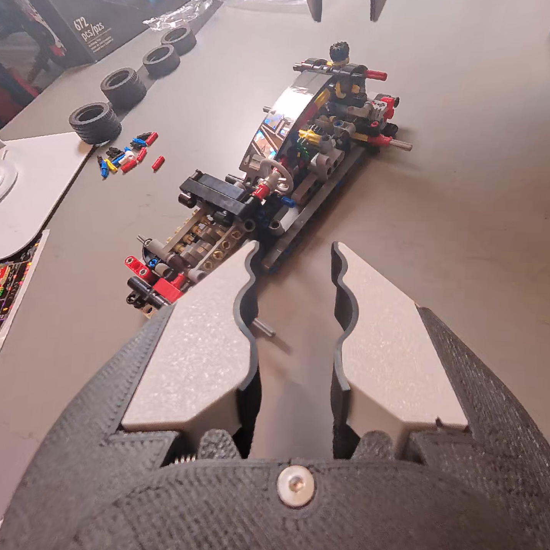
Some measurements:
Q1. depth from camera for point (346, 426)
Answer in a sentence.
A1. The camera is 14.8 cm from point (346, 426).

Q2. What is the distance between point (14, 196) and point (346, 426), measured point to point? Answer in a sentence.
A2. They're about 38.0 cm apart.

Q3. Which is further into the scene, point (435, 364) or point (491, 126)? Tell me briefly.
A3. Point (491, 126), I'd say.

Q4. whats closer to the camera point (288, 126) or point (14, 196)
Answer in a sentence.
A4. Point (288, 126) is closer.

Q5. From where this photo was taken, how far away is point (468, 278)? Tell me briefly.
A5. Somewhere near 16.6 cm.

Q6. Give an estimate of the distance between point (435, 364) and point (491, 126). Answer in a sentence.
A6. It comes to 22.4 cm.

